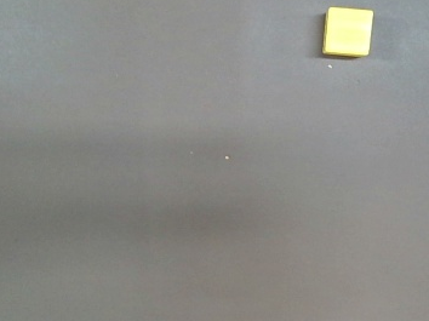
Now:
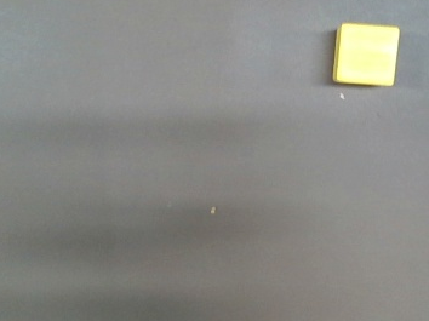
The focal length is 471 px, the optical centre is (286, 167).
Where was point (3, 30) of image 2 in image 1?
[61, 12]
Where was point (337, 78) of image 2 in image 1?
[326, 51]
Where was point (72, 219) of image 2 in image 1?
[113, 165]
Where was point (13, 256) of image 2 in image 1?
[65, 195]
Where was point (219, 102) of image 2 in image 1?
[233, 70]
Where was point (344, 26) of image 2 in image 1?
[331, 9]
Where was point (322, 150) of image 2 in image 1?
[314, 109]
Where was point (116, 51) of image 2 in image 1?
[152, 29]
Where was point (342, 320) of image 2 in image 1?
[329, 248]
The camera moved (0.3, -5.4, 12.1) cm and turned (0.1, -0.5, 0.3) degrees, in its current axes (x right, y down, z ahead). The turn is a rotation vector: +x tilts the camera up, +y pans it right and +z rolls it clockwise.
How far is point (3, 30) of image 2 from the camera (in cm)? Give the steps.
Match in image 1: (61, 12)
Lens distortion: too large to triangulate
Depth ≈ 44.7 cm
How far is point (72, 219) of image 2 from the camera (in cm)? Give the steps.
Match in image 1: (113, 165)
Lens distortion: small
Corrected for the turn = (113, 165) rotated by (-0.1, 0.5, -0.3) degrees = (118, 167)
Disparity in y = 167 - 219 = -52 px
Pixels from centre = 167 - 167 = 0 px
Depth = (focal length * move down - pixels from centre * move ahead) / disparity = (471 * (-5.4) - 0 * 12.1) / (-52) = (-2543.4 - 0) / (-52) = -2543.4 / (-52) = 48.9 cm
